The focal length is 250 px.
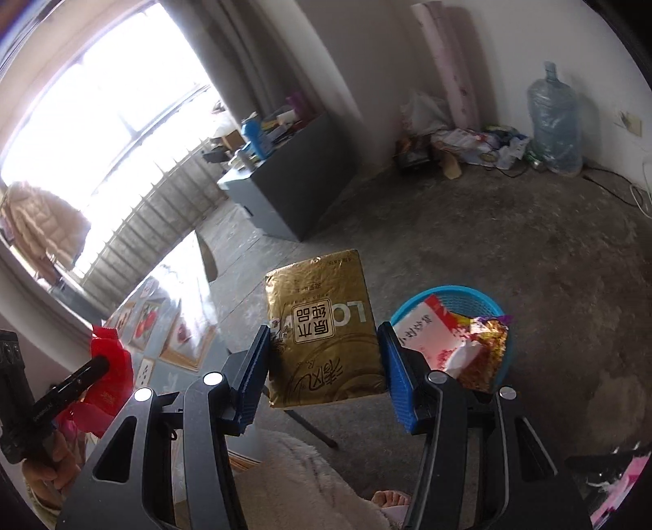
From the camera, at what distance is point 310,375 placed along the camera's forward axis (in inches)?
3.93

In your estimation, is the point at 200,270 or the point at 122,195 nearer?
the point at 200,270

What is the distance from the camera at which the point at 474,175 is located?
0.914m

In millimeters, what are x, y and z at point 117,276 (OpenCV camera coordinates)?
(-2140, 71, 1952)

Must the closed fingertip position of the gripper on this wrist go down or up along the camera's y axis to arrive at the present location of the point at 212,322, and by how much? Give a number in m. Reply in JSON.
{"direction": "down", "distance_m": 0.039}

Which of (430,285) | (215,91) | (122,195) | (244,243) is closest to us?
(430,285)

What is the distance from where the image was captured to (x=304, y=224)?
3.847ft

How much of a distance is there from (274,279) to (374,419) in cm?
60.7

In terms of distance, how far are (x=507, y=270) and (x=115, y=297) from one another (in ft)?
10.347

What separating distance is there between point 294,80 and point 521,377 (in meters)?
1.653

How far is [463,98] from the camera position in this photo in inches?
35.07

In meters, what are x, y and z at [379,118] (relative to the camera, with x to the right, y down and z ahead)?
(0.287, -0.779, 1.098)

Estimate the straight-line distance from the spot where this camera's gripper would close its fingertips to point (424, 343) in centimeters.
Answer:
36.2

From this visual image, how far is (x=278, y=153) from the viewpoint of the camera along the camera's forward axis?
975mm

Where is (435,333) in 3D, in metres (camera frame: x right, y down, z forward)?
(0.210, 0.121, 0.433)

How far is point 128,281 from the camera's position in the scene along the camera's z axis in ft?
6.716

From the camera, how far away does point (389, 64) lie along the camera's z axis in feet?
3.143

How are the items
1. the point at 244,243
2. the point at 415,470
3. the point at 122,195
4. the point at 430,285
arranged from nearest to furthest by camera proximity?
the point at 415,470
the point at 430,285
the point at 244,243
the point at 122,195

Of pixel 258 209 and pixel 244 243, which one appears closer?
pixel 258 209

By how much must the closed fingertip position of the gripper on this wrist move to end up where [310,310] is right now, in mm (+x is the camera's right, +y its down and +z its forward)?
(-7, -18, -15)

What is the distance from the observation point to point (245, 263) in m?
1.324

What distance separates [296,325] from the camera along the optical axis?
0.369 ft

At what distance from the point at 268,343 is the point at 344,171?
1.302 metres

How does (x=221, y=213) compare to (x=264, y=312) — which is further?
(x=221, y=213)

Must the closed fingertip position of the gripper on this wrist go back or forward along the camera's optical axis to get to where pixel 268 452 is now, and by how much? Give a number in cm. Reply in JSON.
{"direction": "forward", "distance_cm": 5.3}

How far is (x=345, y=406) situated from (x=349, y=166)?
1155mm

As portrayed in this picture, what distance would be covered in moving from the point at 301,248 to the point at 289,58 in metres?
1.077
